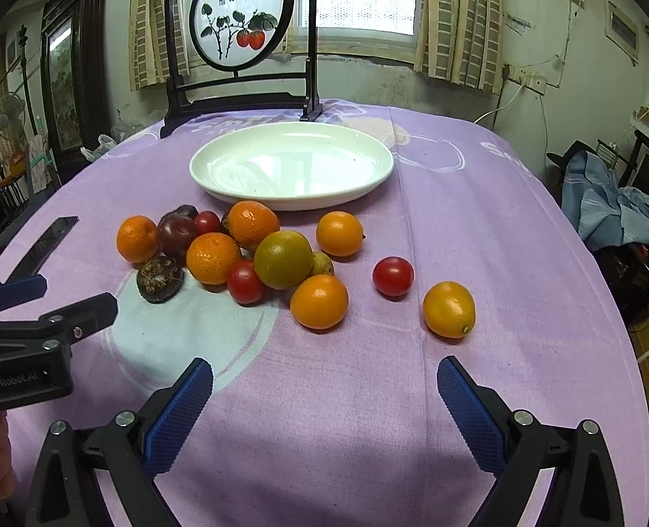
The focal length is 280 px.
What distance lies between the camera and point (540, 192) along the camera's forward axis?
35.7 centimetres

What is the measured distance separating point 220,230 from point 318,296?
130 mm

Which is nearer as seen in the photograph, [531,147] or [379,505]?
[379,505]

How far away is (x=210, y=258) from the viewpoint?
0.636 ft

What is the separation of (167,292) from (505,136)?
1.334 m

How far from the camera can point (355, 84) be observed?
98.8cm

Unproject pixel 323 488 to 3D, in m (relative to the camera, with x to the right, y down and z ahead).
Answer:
(-0.001, 0.117, 0.110)

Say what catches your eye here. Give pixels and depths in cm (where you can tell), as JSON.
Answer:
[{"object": "round painted screen", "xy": [239, 19]}, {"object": "cherry tomato", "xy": [393, 276], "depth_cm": 19.5}, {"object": "orange kumquat", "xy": [449, 309], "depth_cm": 16.5}, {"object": "red tomato", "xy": [246, 281], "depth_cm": 18.8}]

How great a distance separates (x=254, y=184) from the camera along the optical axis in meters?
0.314

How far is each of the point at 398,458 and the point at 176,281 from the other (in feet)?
0.662

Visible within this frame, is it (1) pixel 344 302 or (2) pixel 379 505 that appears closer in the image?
(2) pixel 379 505

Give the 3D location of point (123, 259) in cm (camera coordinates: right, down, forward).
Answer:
(-20.8, -0.7, 23.3)

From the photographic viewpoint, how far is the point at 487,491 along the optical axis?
0.098m

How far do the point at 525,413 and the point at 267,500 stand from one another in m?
0.129

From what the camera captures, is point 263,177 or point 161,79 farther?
point 161,79

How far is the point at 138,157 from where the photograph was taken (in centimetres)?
42.7

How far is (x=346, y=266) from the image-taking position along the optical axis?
230mm

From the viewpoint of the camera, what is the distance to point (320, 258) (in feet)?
0.660
